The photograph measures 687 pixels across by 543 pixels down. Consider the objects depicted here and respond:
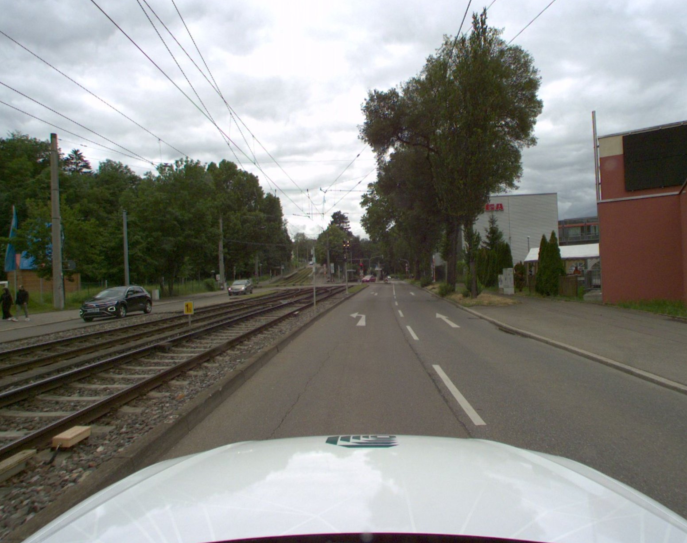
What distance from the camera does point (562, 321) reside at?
12.7m

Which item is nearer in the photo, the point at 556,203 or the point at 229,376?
the point at 229,376

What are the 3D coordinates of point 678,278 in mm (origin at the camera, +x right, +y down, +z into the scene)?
(11863, 238, 14836)

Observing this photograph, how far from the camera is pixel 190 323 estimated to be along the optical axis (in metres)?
15.4

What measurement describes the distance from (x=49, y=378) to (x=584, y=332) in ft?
36.8

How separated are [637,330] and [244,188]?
236ft

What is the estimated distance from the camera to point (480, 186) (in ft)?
68.7

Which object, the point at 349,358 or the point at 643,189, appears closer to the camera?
the point at 349,358

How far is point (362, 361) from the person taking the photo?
25.1 ft

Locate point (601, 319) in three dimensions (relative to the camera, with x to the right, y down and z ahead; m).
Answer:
(7.63, 1.38, 12.44)

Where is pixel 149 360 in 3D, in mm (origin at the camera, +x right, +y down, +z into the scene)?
(-3798, 1732, 8565)

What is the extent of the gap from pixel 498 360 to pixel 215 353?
554 cm

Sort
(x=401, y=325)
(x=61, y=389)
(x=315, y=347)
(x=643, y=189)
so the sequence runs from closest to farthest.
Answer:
(x=61, y=389) → (x=315, y=347) → (x=401, y=325) → (x=643, y=189)

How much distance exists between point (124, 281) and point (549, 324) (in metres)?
35.1

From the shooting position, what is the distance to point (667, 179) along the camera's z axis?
55.2 feet

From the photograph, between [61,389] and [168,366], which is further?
[168,366]

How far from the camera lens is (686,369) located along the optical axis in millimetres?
6382

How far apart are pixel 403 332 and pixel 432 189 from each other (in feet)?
58.3

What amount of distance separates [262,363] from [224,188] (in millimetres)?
72308

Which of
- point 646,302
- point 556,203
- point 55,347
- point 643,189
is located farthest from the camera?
point 556,203

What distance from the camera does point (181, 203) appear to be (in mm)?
43266

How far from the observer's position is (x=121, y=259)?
37.2 metres

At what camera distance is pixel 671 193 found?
48.8 ft
